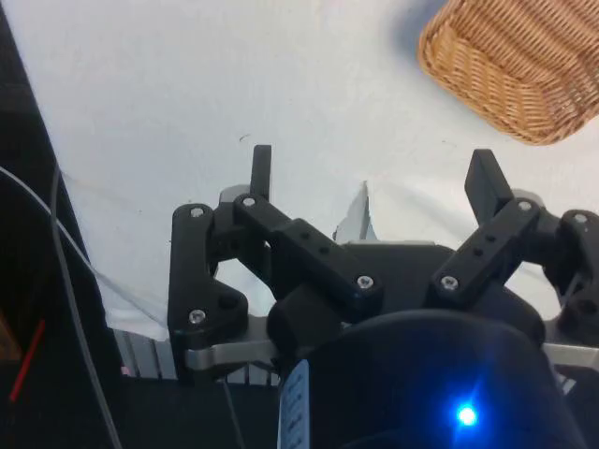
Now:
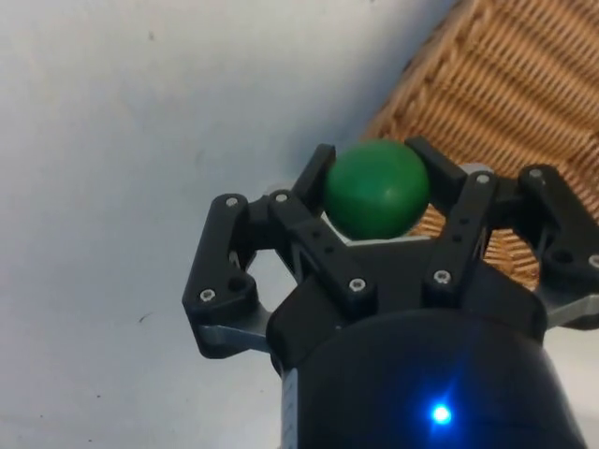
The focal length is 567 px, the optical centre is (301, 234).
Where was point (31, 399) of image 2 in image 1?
[139, 190]
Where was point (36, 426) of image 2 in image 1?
[134, 215]
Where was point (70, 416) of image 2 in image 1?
[164, 210]
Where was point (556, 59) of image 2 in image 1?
out of view
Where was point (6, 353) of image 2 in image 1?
[133, 144]
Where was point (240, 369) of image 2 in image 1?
[303, 189]
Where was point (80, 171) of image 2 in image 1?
out of view
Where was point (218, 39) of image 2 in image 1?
out of view
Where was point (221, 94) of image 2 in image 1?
out of view
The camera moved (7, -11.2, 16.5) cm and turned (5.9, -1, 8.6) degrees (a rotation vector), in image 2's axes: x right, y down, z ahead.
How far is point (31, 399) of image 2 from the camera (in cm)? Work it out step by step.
Match in image 1: (139, 190)
Lens distortion: small
Corrected for the turn = (139, 190) rotated by (-5.9, 1, -8.6) degrees = (149, 272)
Parallax in y = 272 - 399 = -127 px
Pixels from centre = 272 - 234 = 38 px
Depth = (focal length * move down - pixels from centre * move ahead) / parallax = (567 * (-11.2) - 38 * 16.5) / (-127) = (-6350.4 - 627) / (-127) = -6977.4 / (-127) = 54.9 cm
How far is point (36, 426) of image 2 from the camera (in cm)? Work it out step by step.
Match in image 1: (134, 215)
Lens distortion: small
Corrected for the turn = (134, 215) rotated by (-5.9, 1, -8.6) degrees = (147, 298)
Parallax in y = 298 - 426 = -128 px
Pixels from centre = 298 - 234 = 64 px
Depth = (focal length * move down - pixels from centre * move ahead) / parallax = (567 * (-11.2) - 64 * 16.5) / (-128) = (-6350.4 - 1056) / (-128) = -7406.4 / (-128) = 57.9 cm
